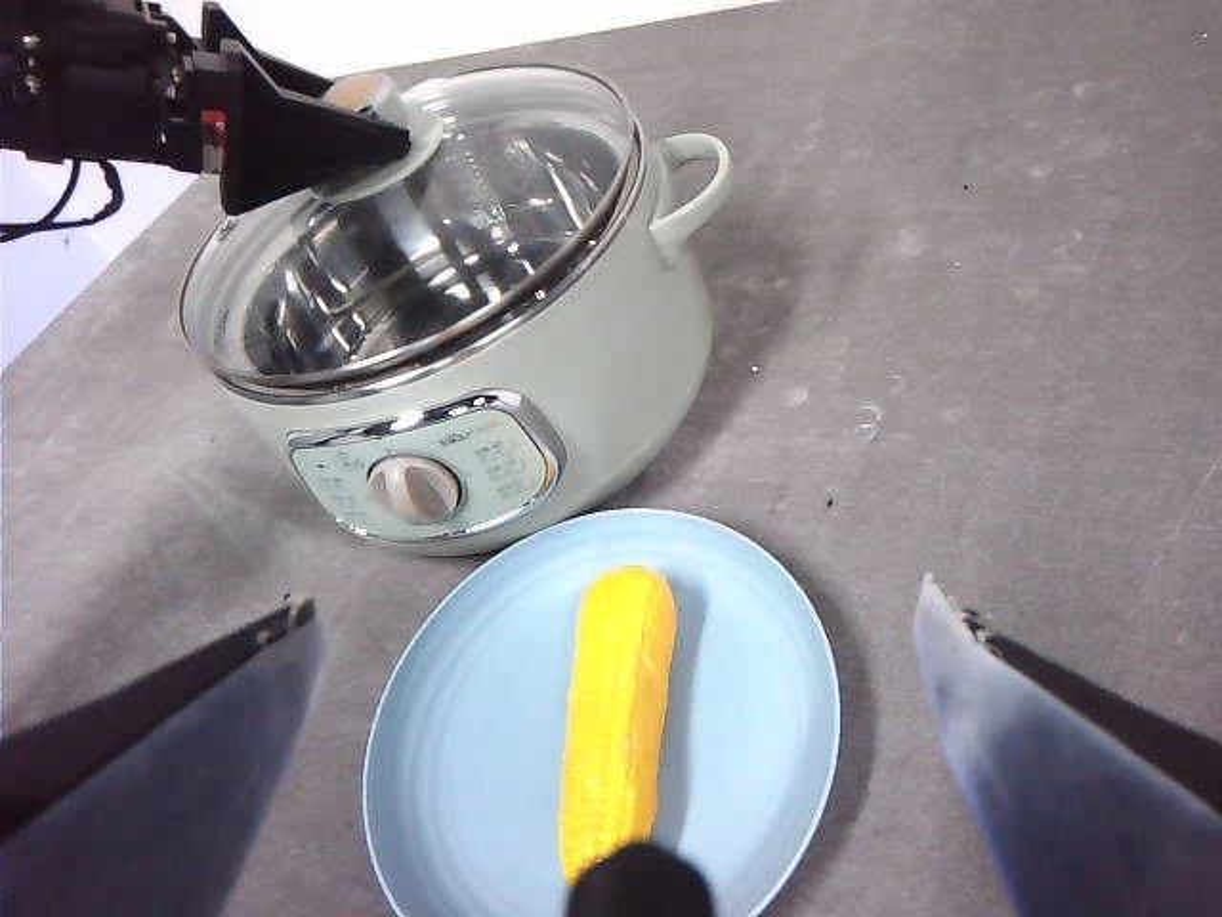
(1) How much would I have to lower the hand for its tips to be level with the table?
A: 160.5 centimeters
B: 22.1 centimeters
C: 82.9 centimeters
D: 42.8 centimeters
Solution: B
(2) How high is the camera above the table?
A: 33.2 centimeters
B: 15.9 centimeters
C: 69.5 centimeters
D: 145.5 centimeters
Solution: A
